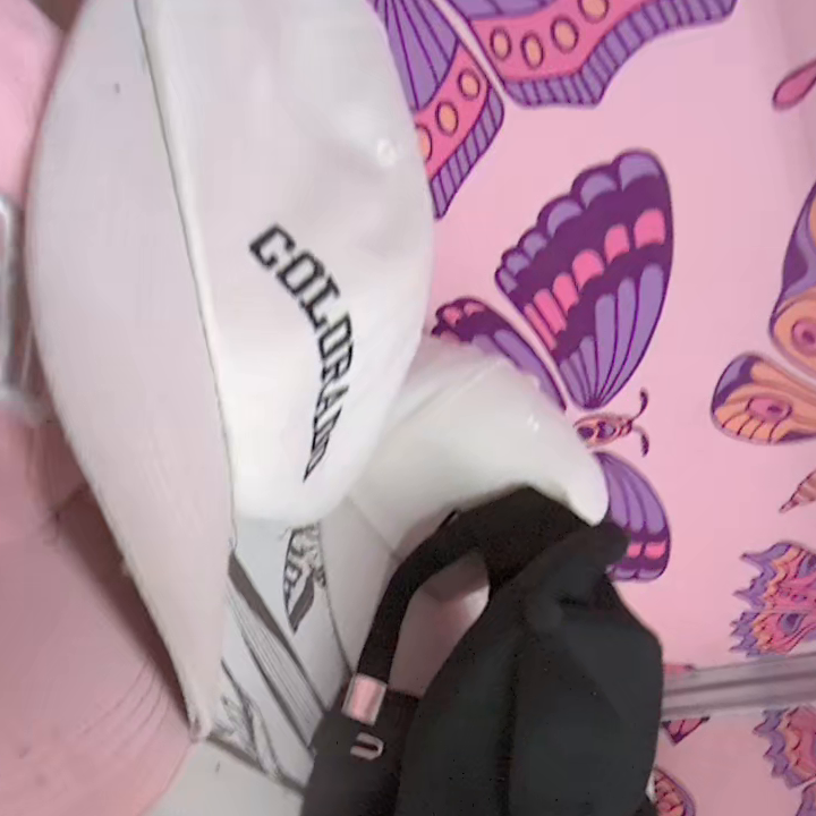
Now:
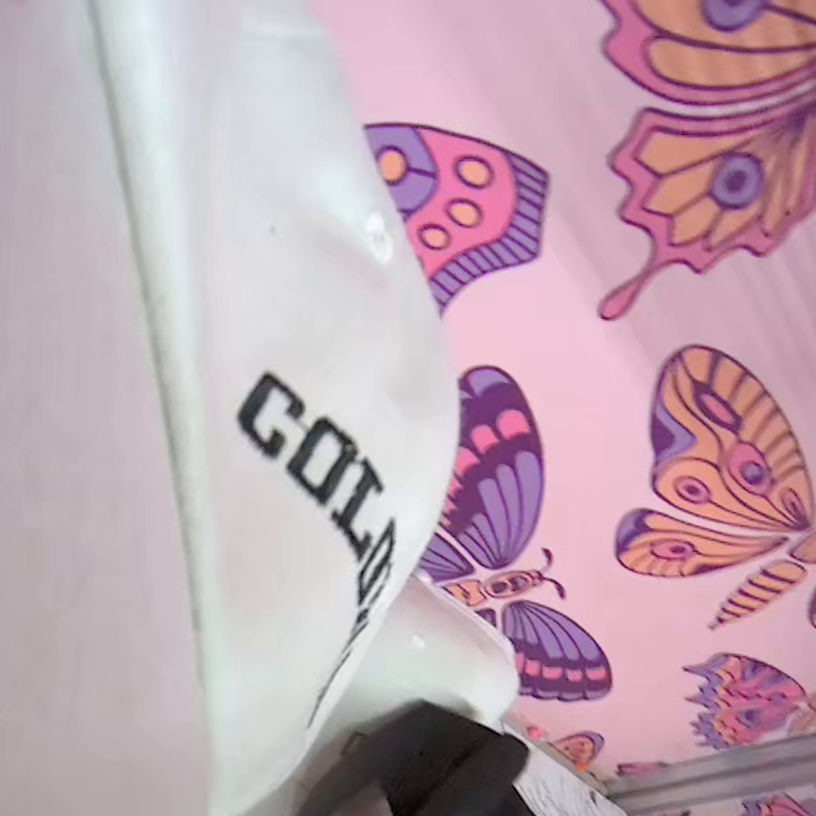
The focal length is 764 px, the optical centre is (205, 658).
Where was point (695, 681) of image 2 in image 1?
[749, 572]
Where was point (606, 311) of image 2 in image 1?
[782, 95]
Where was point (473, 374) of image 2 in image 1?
[624, 159]
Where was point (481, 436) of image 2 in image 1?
[613, 240]
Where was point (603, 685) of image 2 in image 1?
[658, 564]
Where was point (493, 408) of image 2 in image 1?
[635, 206]
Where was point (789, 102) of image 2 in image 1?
out of view
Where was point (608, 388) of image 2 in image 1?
[757, 195]
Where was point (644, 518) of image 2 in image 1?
[750, 365]
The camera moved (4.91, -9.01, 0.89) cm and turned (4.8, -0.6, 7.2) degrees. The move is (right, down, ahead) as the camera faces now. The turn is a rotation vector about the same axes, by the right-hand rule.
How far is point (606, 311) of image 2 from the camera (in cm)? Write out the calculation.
Match in image 1: (782, 95)
Lens distortion: small, but non-square pixels can throw off triangulation
Depth by eye ≈ 35.6 cm
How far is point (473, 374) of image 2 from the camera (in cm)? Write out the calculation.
Match in image 1: (624, 159)
Lens distortion: small, but non-square pixels can throw off triangulation
Depth by eye ≈ 38.8 cm
